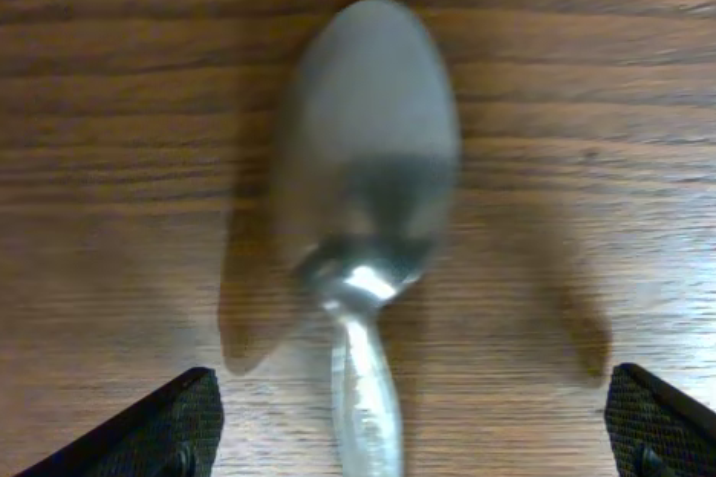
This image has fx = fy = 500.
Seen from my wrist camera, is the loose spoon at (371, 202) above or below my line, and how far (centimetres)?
4.1 centimetres up.
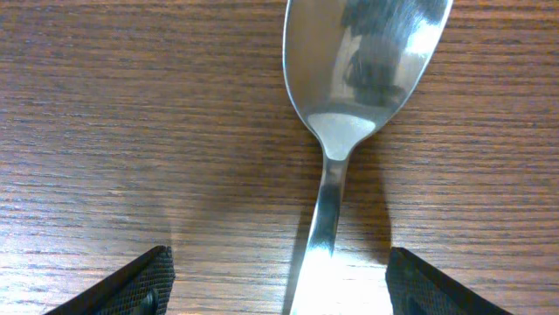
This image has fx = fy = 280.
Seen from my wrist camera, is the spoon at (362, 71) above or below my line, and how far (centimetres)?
6.0 centimetres up.
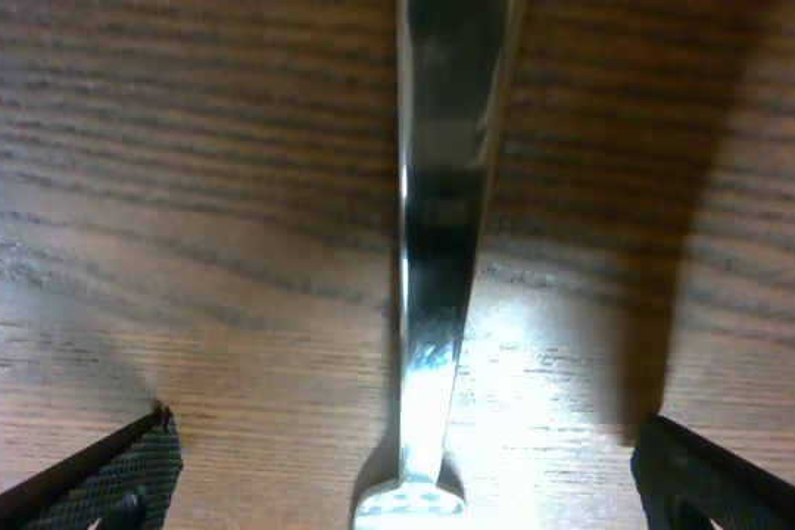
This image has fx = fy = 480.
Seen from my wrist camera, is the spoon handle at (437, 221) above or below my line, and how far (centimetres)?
4.7 centimetres up.
